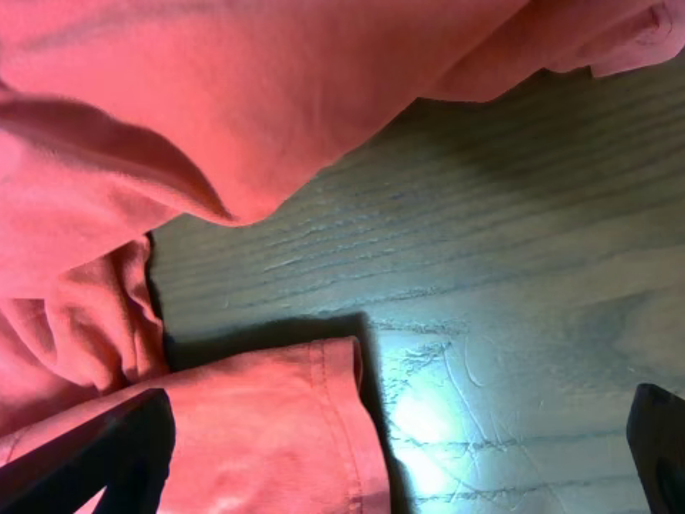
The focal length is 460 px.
Give the two-axis move, ignoring depth, that centers the gripper on the red cloth at (x=141, y=112).
Left: 10.4 centimeters; up: 4.7 centimeters.
how far do the fingers have to go forward to get to the red cloth at (x=141, y=112)
12.1 centimeters.
